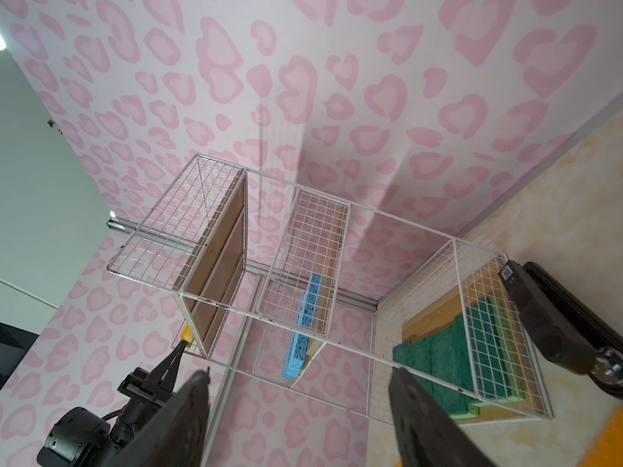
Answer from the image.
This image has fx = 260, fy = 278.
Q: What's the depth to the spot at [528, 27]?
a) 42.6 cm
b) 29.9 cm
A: b
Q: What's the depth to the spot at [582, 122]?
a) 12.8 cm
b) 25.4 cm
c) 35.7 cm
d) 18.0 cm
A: c
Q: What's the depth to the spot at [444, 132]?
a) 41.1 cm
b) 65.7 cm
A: a
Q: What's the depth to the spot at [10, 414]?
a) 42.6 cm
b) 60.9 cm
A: b
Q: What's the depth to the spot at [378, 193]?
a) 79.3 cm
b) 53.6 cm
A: b
